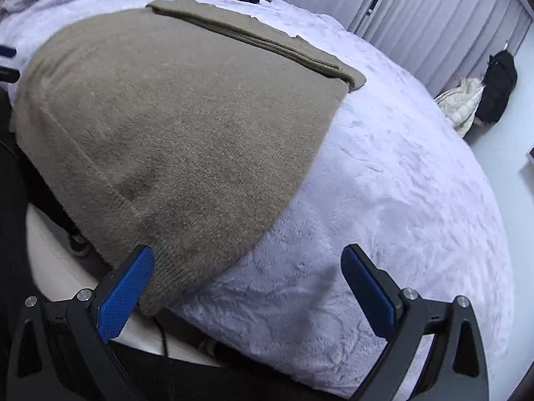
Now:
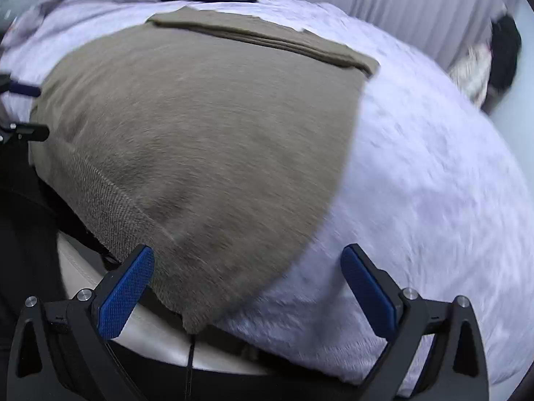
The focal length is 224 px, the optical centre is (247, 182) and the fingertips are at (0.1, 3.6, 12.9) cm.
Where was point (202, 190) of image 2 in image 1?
[170, 170]
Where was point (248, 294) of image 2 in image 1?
[202, 276]
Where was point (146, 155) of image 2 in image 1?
[123, 132]
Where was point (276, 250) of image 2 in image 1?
[233, 236]
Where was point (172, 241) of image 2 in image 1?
[137, 218]
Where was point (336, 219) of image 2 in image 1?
[296, 214]
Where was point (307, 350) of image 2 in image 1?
[258, 344]
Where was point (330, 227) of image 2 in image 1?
[290, 220]
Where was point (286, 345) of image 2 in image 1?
[238, 336]
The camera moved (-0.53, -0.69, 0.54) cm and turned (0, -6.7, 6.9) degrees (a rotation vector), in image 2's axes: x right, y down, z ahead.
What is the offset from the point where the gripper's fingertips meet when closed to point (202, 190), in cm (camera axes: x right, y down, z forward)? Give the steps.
In image 1: (170, 170)
Lens distortion: small
Without the rotation = (170, 170) rotated by (0, 6.7, -6.9) degrees = (197, 178)
Parallax in y = 178 - 190 = -12 px
Pixels from centre = 178 - 182 = -4 px
Depth = (focal length * move down - pixels from centre * move ahead) / parallax = (224 * (-0.69) - (-4) * 0.54) / (-12) = (-154.56 - (-2.16)) / (-12) = -152.4 / (-12) = 12.7 cm
Right of the camera = (x - centre x) * depth / focal length = (202 - 247) * 12.7 / 224 = -2.6 cm
Down from the camera = (y - centre y) * depth / focal length = (190 - 182) * 12.7 / 224 = 0.5 cm
Offset = (right, down, depth) - fingertips = (-2.6, 0.5, 12.7) - (0.1, 3.6, 12.9) = (-2.7, -3.1, -0.2) cm
Would the fingertips close on that exact spot? no
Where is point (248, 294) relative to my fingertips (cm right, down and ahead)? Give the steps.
In image 1: (202, 276)
Lens distortion: too large to triangulate
Estimated depth ~ 11.6 cm
Right of the camera ~ 0.1 cm
Down from the camera ~ 6.3 cm
Offset = (right, down, depth) - fingertips = (0.1, 6.3, 11.6) - (0.1, 3.6, 12.9) = (0.0, 2.7, -1.3) cm
Would the fingertips close on that exact spot? no
